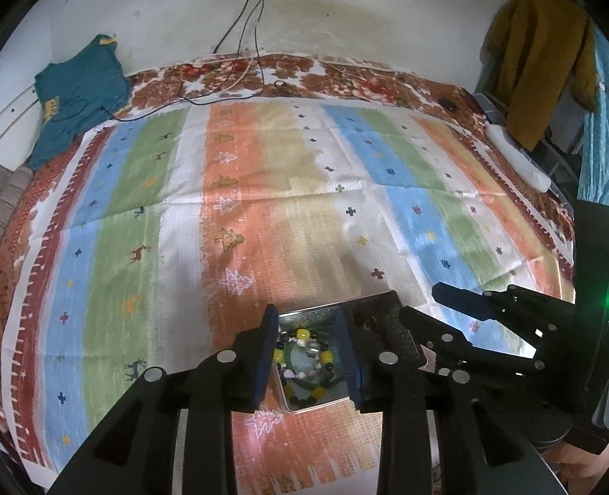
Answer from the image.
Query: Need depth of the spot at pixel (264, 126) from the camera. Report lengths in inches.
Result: 20.3 inches
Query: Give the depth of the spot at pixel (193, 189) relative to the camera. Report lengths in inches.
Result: 14.7 inches
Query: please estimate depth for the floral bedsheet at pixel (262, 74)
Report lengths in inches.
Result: 27.4 inches
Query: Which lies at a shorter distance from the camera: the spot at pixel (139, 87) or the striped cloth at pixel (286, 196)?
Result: the striped cloth at pixel (286, 196)
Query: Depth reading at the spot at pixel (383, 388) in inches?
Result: 2.6 inches
